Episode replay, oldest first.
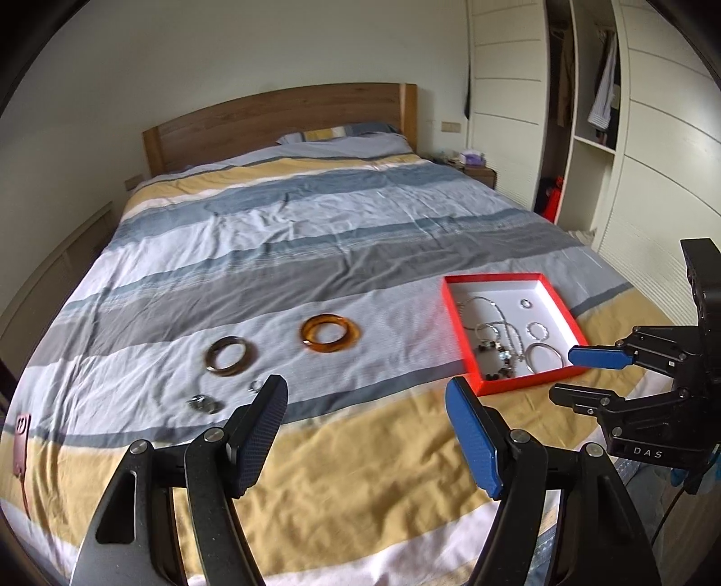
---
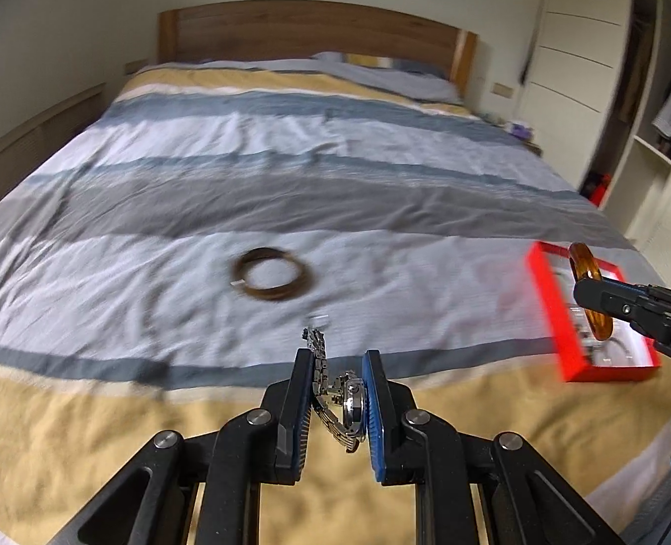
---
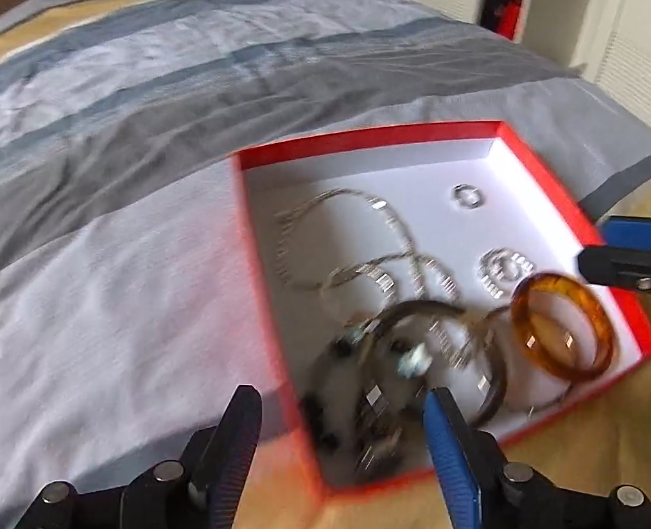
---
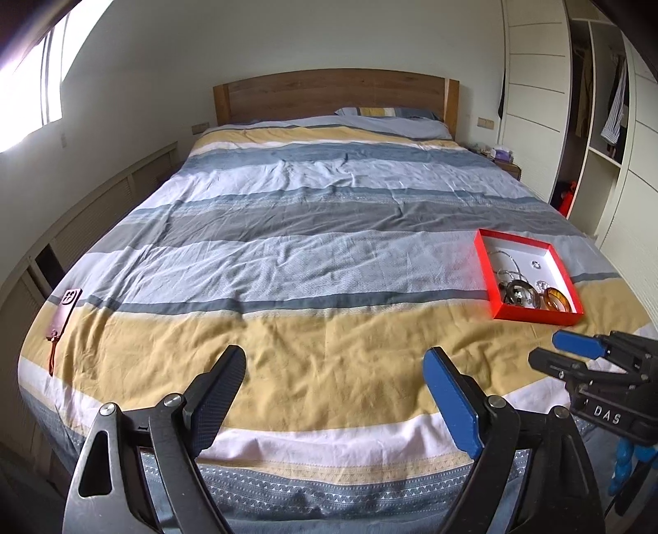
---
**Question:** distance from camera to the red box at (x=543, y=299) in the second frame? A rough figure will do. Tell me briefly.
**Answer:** Around 0.3 m.

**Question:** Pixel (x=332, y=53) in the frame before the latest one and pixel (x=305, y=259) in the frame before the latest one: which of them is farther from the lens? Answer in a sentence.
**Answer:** Pixel (x=332, y=53) in the frame before the latest one sits farther back.

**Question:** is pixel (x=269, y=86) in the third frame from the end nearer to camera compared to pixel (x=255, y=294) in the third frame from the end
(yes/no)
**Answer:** No

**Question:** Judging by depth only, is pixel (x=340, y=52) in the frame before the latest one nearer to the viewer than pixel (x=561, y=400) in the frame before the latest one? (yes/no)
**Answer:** No

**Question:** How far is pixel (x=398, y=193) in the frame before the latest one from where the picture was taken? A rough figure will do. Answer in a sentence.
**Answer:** It's 0.3 m away.

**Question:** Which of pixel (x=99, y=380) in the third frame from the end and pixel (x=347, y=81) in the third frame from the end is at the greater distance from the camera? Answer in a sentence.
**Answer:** Pixel (x=347, y=81) in the third frame from the end is the farther one.

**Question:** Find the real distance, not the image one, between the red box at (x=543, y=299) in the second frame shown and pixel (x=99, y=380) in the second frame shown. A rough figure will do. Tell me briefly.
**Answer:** Roughly 0.5 m.

